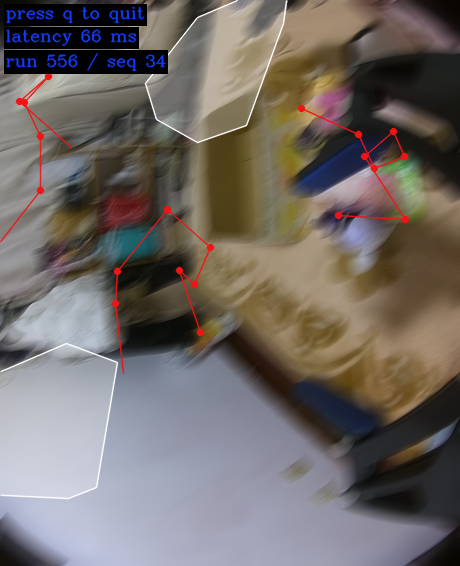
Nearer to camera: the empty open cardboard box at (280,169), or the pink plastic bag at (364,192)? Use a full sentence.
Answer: Checking the empty open cardboard box at (280,169) against the pink plastic bag at (364,192), the one with less depth is the pink plastic bag.
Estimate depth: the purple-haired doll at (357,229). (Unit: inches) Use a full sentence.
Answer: The purple-haired doll at (357,229) lies at roughly 8.6 inches from the camera.
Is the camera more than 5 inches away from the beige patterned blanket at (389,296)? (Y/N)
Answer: Y
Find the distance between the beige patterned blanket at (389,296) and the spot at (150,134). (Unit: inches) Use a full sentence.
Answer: The segment joining the beige patterned blanket at (389,296) and the spot at (150,134) has a length of 54.2 inches.
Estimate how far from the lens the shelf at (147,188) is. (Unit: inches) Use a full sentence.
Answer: The shelf at (147,188) lies at roughly 42.3 inches from the camera.
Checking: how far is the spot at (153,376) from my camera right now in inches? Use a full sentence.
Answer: Looking through the camera, the spot at (153,376) is about 45.4 inches away.
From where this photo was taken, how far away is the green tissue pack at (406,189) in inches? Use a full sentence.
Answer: The distance between the camera and the green tissue pack at (406,189) comes out to 7.0 inches.
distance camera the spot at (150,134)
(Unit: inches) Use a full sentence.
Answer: The spot at (150,134) lies at roughly 39.3 inches from the camera.
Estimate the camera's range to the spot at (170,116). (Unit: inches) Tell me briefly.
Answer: The scene depth at the spot at (170,116) is 36.1 inches.
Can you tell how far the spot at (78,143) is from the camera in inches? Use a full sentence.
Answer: The spot at (78,143) lies at roughly 35.1 inches from the camera.
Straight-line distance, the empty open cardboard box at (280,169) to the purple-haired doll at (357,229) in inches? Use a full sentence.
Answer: The empty open cardboard box at (280,169) and the purple-haired doll at (357,229) sit about 5.5 inches from each other.
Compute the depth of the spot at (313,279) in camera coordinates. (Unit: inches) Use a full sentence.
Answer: Relative to the camera, the spot at (313,279) sits at a depth of 14.1 inches.
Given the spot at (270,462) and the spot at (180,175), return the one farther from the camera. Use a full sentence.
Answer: Measured from the camera, the farther of the spot at (270,462) and the spot at (180,175) is the spot at (180,175).
